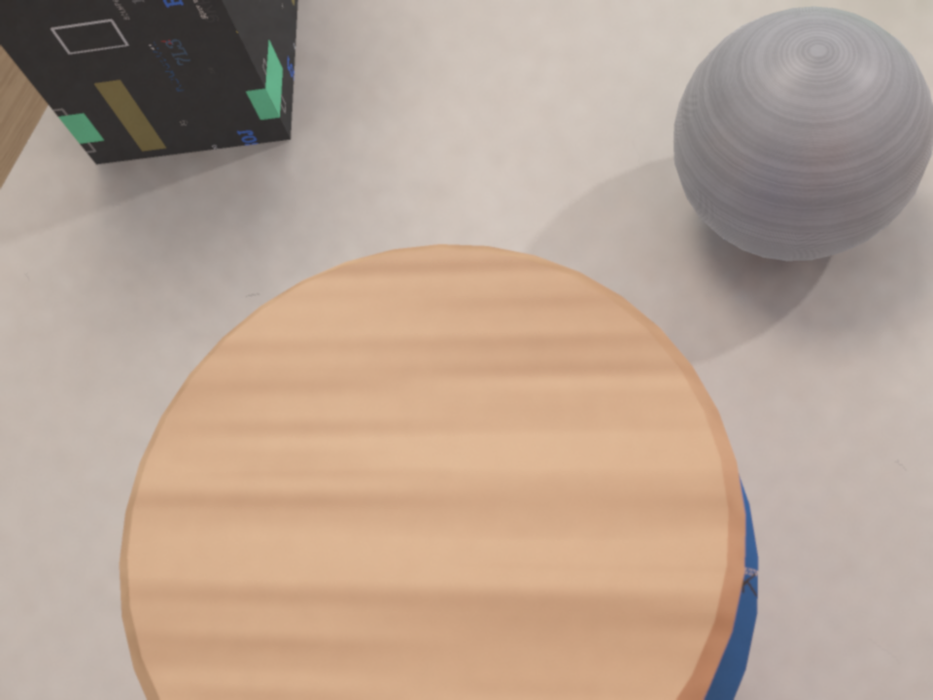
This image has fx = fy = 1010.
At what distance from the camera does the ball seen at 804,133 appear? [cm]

24.1 centimeters

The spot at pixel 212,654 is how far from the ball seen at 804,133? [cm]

18.9 centimeters

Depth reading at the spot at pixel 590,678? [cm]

10.5 centimeters

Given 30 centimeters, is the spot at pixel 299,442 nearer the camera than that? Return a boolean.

true

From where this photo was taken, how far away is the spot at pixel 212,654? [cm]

11.2 centimeters

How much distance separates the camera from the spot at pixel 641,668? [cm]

10.5 centimeters

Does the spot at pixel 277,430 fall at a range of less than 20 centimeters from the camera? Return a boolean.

true

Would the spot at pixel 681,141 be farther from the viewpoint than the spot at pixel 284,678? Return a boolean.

true

